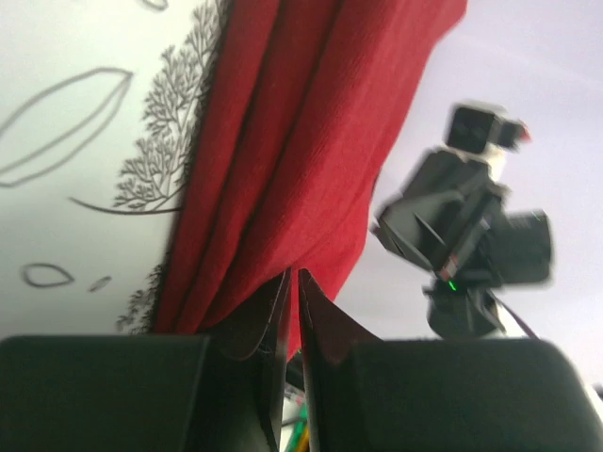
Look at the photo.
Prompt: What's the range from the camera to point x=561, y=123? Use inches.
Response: Its depth is about 24.1 inches.

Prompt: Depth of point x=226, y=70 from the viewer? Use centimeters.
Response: I'd estimate 6.4 centimeters.

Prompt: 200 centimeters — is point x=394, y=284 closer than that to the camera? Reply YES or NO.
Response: YES

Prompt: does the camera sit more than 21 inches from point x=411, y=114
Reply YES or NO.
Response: YES

